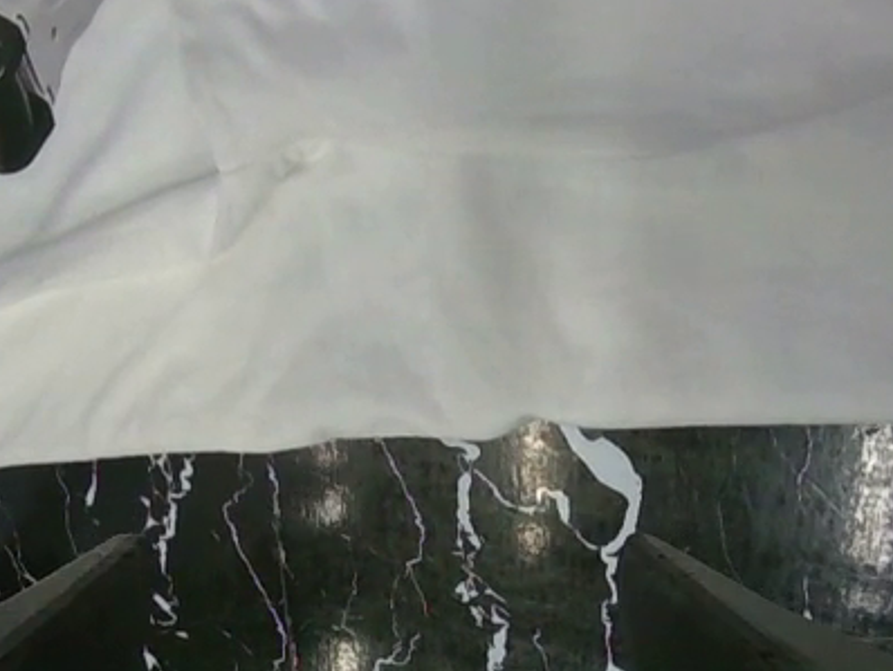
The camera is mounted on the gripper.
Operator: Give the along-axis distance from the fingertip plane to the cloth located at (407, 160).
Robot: About 13.2 centimetres along the axis.
